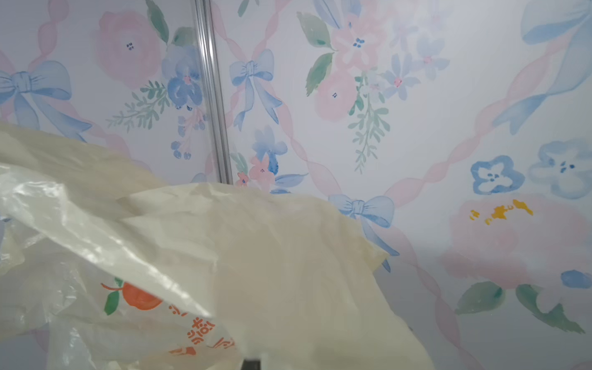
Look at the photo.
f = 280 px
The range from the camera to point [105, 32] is 51.7 centimeters.
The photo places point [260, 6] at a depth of 62.5 centimeters.
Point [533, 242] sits 46.3 centimeters from the camera.
